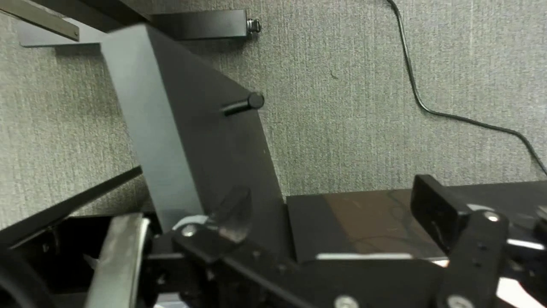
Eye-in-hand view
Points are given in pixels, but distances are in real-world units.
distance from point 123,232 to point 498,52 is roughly 114.1 centimeters
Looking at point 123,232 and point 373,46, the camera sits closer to point 123,232.
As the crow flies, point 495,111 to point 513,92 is 7.4 centimeters.
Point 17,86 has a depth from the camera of 93.3 centimeters.
